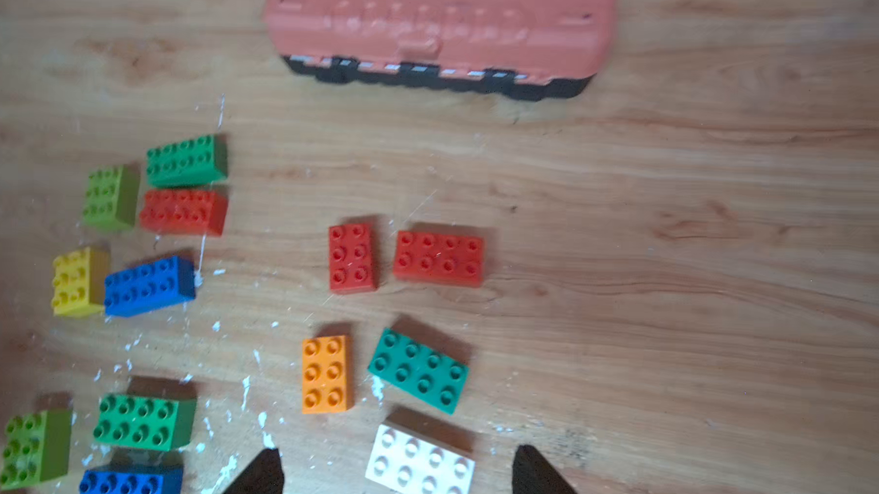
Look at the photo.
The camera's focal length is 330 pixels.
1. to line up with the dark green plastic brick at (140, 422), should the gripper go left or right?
left
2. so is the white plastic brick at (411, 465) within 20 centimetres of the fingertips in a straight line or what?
yes
